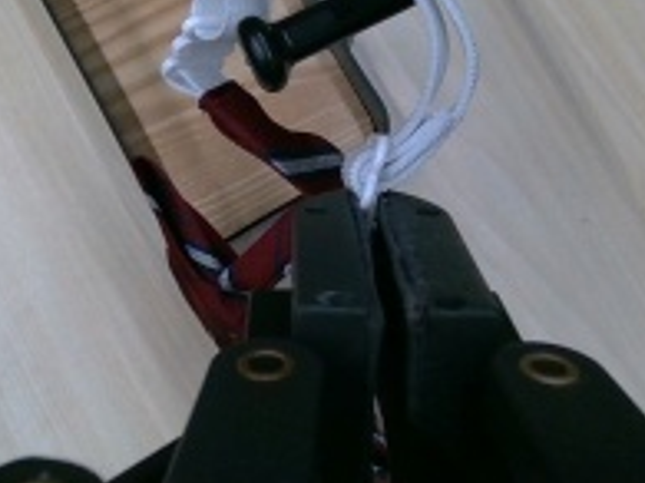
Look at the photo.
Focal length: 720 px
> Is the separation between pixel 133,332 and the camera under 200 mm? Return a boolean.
False
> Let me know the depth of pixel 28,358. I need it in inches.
Around 11.6 in
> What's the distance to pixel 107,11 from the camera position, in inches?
Around 11.7 in
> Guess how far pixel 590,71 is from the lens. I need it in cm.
Around 32.6 cm
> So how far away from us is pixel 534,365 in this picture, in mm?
Around 72 mm
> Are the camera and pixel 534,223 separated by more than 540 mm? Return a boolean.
False
